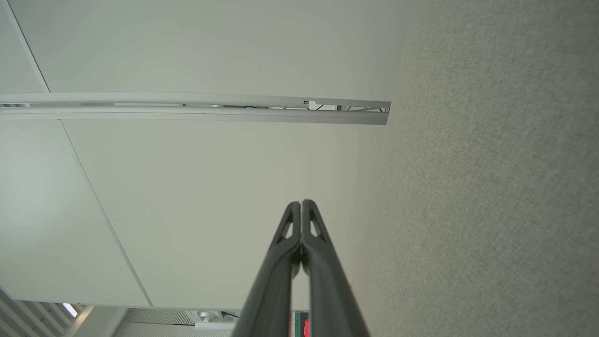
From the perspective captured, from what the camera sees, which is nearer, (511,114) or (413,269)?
(511,114)

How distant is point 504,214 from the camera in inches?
5.79

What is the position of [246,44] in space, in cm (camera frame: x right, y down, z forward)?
(-13.5, -36.8, 59.4)

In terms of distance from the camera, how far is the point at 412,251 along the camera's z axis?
263 millimetres

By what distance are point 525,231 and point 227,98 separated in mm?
692

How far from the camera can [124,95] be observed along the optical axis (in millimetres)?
652

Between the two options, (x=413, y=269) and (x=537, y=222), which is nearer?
(x=537, y=222)

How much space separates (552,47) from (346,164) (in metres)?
0.637

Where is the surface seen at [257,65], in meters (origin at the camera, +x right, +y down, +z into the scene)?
(-0.113, -0.327, 0.620)

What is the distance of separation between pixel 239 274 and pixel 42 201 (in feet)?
2.647

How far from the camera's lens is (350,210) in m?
0.846

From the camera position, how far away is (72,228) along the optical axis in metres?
0.898

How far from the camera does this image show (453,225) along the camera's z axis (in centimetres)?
19.7

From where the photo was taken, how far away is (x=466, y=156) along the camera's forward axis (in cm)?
18.6

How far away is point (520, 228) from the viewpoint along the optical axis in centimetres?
13.6

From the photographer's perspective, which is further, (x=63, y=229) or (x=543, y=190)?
(x=63, y=229)

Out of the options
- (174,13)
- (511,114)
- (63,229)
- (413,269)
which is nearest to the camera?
(511,114)

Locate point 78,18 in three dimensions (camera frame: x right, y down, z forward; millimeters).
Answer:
(-567, -434, 560)

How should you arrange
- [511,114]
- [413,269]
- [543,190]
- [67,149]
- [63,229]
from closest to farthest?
[543,190]
[511,114]
[413,269]
[67,149]
[63,229]

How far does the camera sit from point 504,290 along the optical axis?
0.144 m

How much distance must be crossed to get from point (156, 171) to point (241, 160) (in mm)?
296

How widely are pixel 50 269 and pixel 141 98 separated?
3.356 ft

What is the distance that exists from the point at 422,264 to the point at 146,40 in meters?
0.785
